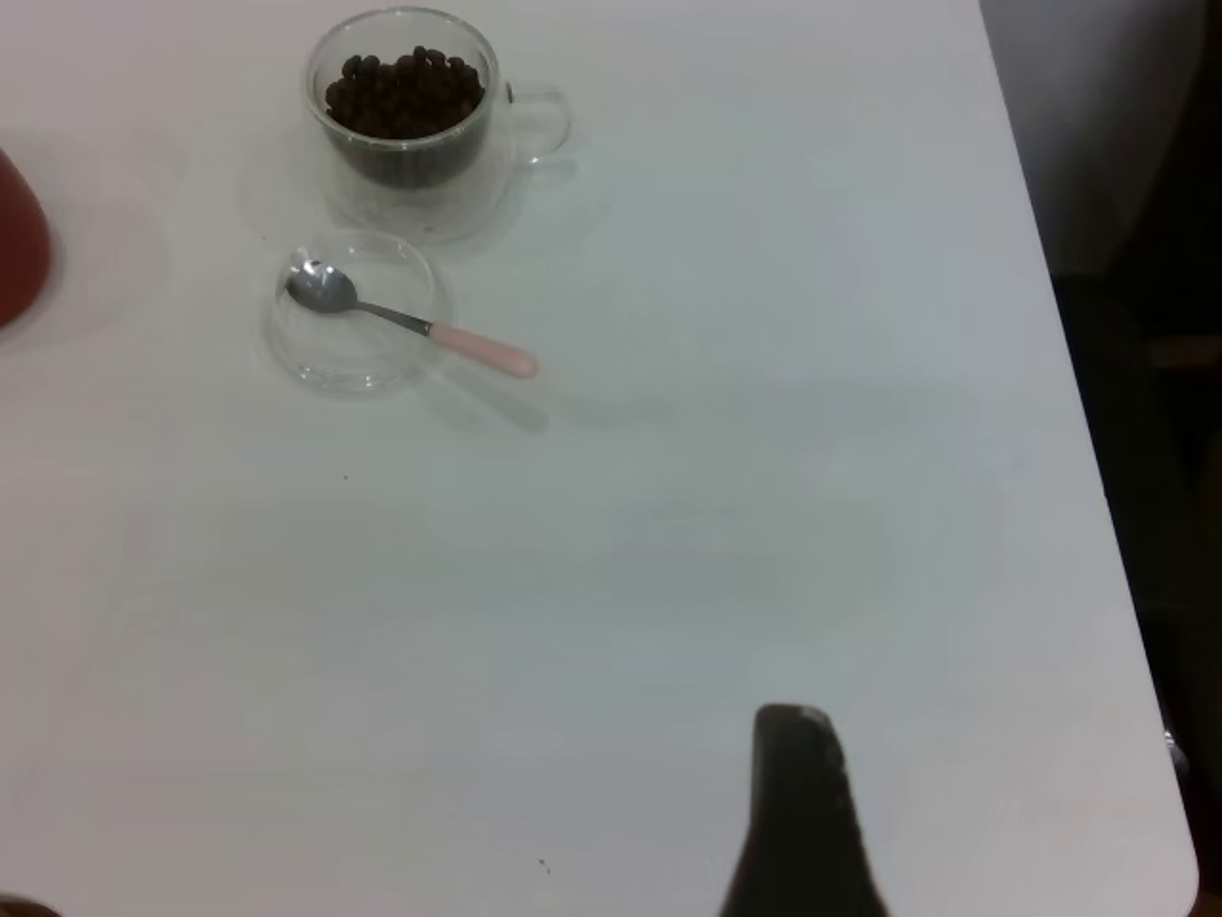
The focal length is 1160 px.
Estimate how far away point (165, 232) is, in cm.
56.4
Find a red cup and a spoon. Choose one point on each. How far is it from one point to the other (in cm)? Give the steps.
Red cup: at (31, 256), depth ≈ 53.5 cm
Spoon: at (319, 287), depth ≈ 55.1 cm
Difference in the image plane ≈ 12.7 cm
Depth difference = 55.1 - 53.5 = 1.6 cm
Distance = √(difference in the image plane² + depth difference²) = √(12.7² + 1.6²) = 12.8 cm
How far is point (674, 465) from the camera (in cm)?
51.4
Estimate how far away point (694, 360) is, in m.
0.540
